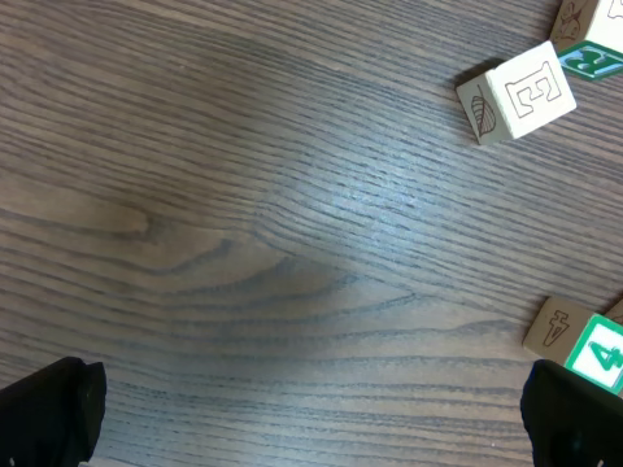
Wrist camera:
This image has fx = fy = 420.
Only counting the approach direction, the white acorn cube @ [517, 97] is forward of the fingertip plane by 4 inches.
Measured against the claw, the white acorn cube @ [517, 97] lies right.
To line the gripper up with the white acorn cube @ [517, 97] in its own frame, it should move 4 inches right and 2 inches up.
